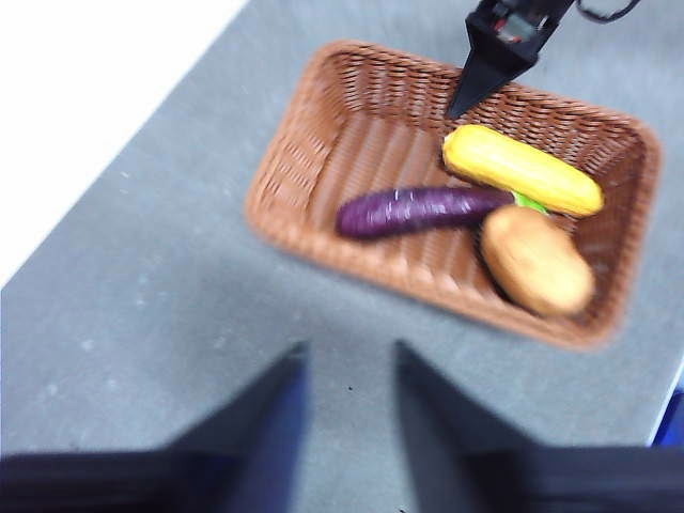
- Tell me how far into the scene the potato at (535, 260) sits, measured from the camera. (Unit: inches)
- 15.7 inches
- Report the depth value at the basket at (310, 170). (Unit: inches)
- 19.5 inches
- Pixel (17, 276) and the yellow vegetable at (522, 170): which of them is farther from the lens?
- pixel (17, 276)
- Does the camera see pixel (231, 294) from a shorter distance than the eggplant at (417, 211)? Write 1 for yes and 0 for no.
- 0
- Let me check the distance from the basket at (310, 170) to the yellow vegetable at (522, 170). (Unit: inches)
- 8.1 inches
- Estimate how far from the lens pixel (546, 406) is. (Unit: inches)
- 17.8 inches
- Pixel (42, 82) — depth? (Unit: inches)
- 24.3 inches
